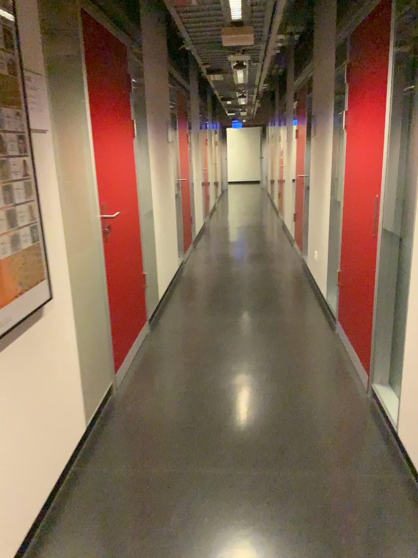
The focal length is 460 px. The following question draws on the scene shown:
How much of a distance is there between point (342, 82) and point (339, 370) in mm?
2107

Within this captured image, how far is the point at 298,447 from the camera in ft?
7.34

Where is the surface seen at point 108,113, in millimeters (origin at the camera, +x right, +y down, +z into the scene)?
(-595, -956, 2785)

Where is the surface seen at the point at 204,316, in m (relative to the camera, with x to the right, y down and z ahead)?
(-0.03, 0.38, 4.05)

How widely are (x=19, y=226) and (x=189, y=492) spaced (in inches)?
50.5

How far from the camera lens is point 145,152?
12.8 feet

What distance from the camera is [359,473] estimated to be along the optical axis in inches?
80.4

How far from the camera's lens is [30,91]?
1.73 m

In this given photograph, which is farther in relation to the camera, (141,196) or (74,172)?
(141,196)

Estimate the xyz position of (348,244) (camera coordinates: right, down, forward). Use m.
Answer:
(0.96, -0.20, 3.19)

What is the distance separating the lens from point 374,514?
1820mm

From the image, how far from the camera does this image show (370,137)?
106 inches

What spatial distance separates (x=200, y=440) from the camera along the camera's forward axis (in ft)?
7.62

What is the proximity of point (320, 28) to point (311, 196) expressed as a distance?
1.53m

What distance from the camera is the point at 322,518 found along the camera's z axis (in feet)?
5.91

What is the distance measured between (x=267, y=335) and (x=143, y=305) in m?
1.01

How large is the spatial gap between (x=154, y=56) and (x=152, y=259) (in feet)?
5.86

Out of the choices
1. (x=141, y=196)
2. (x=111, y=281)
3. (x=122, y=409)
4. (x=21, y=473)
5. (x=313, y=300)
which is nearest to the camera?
(x=21, y=473)

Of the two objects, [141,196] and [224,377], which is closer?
[224,377]

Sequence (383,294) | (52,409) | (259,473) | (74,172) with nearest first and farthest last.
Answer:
(52,409) < (259,473) < (74,172) < (383,294)

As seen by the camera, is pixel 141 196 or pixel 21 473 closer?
pixel 21 473

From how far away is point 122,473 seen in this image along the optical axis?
2.10 metres

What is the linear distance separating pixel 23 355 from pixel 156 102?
307 cm
